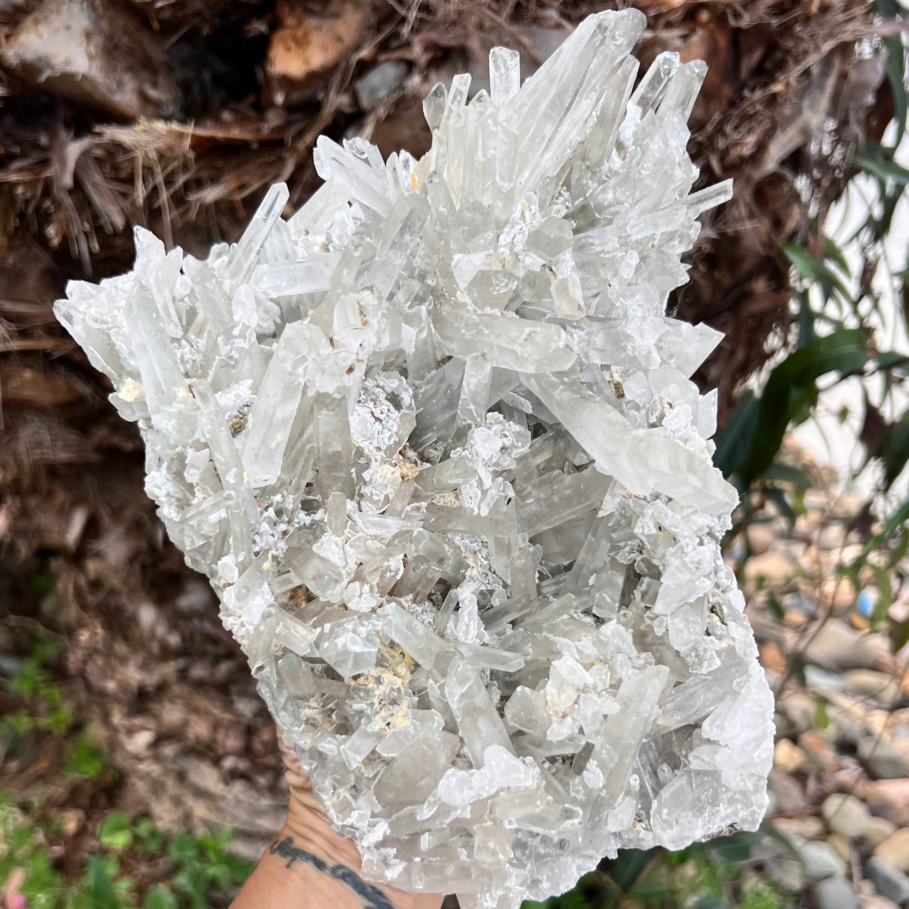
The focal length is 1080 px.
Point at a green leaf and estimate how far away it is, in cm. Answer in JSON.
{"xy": [796, 394], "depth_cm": 60.4}
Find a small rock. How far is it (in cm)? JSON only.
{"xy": [845, 647], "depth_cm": 82.3}
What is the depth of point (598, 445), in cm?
41.2
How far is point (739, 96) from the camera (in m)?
0.551
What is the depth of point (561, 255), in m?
0.413
